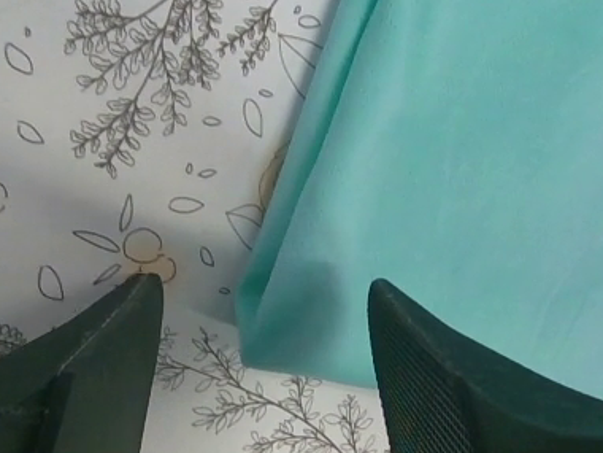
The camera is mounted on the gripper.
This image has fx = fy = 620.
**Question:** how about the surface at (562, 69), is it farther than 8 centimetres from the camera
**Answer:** yes

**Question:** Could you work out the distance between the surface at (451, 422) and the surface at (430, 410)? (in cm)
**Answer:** About 1.0 centimetres.

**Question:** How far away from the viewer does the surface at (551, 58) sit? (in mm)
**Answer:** 195 millimetres.

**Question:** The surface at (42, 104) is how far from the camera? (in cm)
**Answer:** The surface at (42, 104) sits about 12.8 centimetres away.

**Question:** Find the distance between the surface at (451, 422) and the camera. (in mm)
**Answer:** About 83 millimetres.

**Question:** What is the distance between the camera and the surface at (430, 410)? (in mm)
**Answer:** 92 millimetres, roughly.

